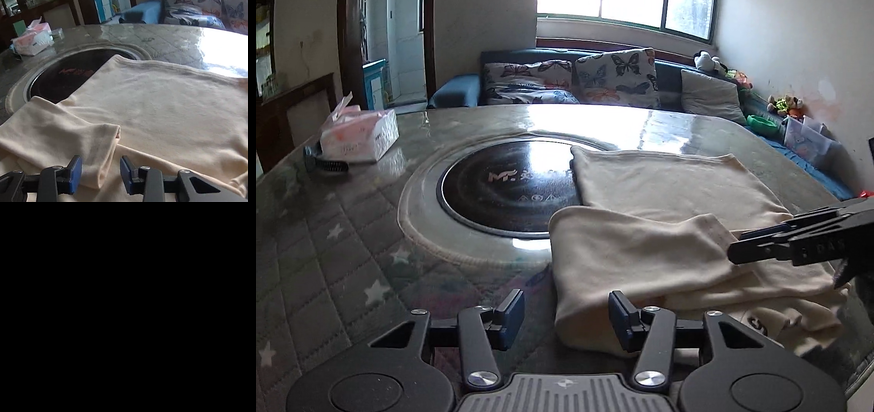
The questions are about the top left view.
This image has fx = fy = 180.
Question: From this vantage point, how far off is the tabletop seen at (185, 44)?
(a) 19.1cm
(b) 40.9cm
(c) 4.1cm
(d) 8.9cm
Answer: b

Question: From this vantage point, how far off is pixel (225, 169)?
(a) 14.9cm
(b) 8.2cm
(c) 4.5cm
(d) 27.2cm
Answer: a

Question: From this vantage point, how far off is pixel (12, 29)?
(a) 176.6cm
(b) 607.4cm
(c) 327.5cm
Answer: c

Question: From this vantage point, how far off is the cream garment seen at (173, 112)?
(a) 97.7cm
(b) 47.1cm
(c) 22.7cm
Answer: c

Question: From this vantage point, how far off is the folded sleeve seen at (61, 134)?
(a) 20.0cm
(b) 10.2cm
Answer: a

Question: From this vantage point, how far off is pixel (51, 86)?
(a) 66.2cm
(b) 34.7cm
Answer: b

